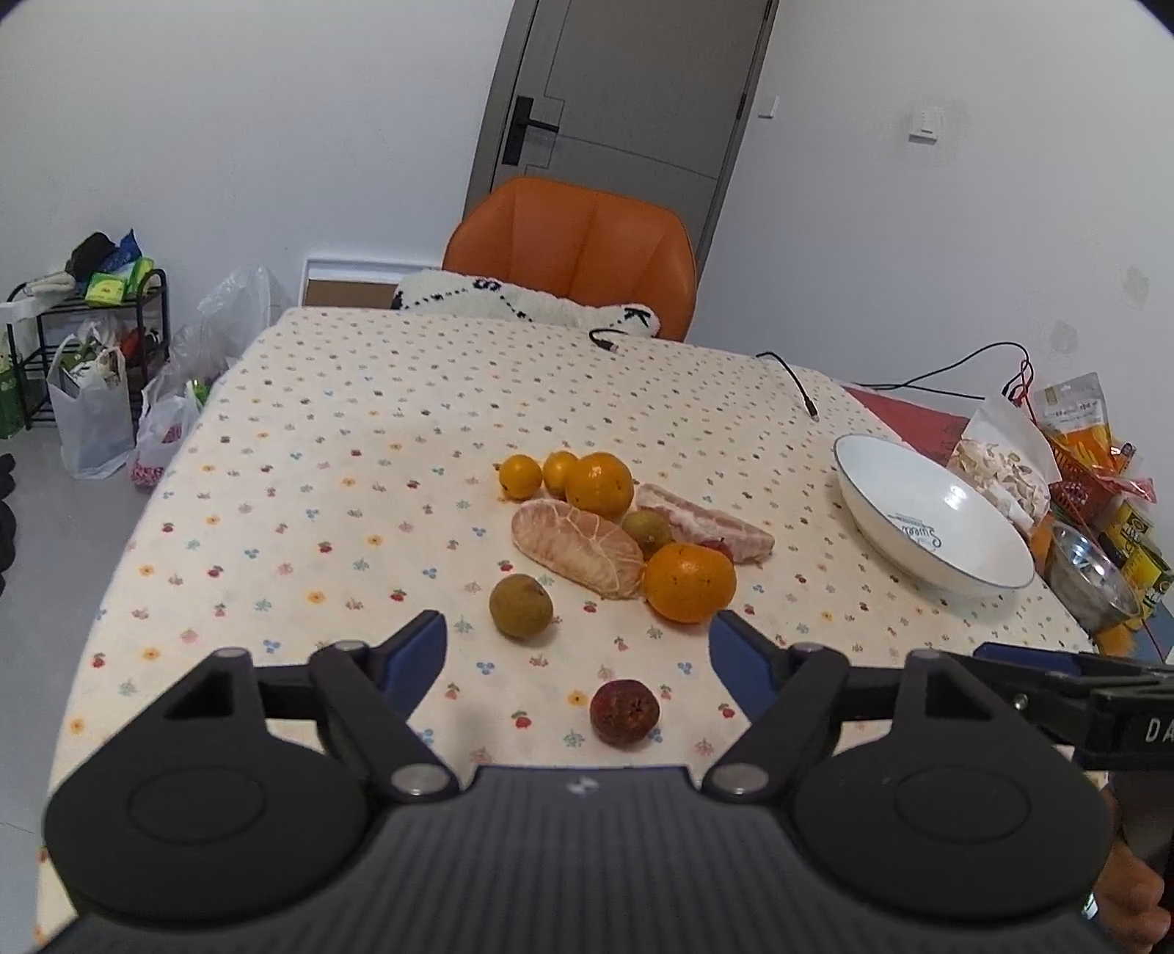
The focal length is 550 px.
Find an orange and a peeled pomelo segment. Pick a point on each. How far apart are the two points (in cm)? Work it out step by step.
Orange: at (690, 581), depth ≈ 24.5 cm
Peeled pomelo segment: at (585, 548), depth ≈ 27.2 cm
Offset in the image plane ≈ 5.0 cm
Depth offset = 27.2 − 24.5 = 2.7 cm
Distance = √(offset in the image plane² + depth offset²) = √(5.0² + 2.7²) = 5.7 cm
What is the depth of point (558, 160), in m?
1.54
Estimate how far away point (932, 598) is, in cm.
33.1
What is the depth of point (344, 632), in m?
0.21
